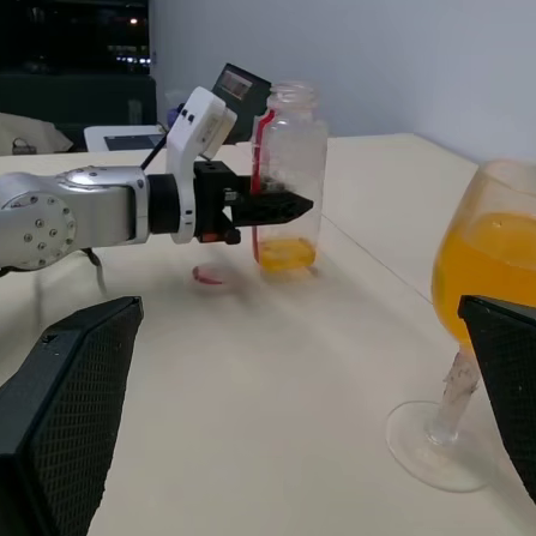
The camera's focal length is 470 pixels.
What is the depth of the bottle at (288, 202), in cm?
40.5
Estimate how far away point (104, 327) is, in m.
0.08
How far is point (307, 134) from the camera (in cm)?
37.1
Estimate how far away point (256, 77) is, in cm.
92.0
